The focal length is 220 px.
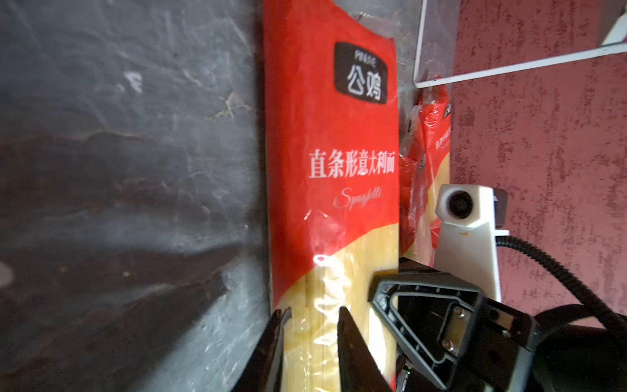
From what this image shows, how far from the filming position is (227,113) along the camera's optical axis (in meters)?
0.096

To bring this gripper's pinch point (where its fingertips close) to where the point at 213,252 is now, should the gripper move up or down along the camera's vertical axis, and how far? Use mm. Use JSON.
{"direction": "up", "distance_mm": 27}

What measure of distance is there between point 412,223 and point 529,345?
136mm

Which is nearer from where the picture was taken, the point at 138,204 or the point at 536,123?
the point at 138,204

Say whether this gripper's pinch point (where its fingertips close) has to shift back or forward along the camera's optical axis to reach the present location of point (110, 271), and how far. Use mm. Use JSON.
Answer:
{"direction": "back", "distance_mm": 24}

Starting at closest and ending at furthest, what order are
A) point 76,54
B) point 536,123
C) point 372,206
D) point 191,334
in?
point 76,54 < point 191,334 < point 372,206 < point 536,123

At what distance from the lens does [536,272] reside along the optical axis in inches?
18.26

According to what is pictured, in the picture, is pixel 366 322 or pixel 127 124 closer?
pixel 127 124

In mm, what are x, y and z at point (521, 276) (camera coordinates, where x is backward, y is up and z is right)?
(-479, -166, 459)

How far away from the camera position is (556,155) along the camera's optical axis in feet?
1.433

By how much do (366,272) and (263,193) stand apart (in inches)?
2.83

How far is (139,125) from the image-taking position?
0.238 feet

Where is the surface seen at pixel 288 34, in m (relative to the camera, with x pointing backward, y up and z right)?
(-0.092, 0.062, -0.009)

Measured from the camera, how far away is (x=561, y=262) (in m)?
0.440

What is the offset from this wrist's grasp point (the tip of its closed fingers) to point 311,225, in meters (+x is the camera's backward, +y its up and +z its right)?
(-0.005, 0.038, 0.001)

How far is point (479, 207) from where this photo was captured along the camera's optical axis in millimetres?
165

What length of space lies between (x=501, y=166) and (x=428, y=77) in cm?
31.3

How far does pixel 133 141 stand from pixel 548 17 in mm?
712

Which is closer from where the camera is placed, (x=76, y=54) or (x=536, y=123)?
(x=76, y=54)

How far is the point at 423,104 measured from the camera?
0.285 metres

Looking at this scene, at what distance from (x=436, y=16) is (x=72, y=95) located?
17.73 inches

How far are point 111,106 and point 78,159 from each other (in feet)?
0.057

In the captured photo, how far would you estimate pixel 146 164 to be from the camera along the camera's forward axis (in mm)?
75

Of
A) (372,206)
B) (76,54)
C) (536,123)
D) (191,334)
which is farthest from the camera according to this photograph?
(536,123)

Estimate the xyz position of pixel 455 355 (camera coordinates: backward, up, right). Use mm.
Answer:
(-141, -97, 93)

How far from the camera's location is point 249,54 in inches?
3.98

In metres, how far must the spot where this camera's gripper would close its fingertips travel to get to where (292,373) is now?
0.029
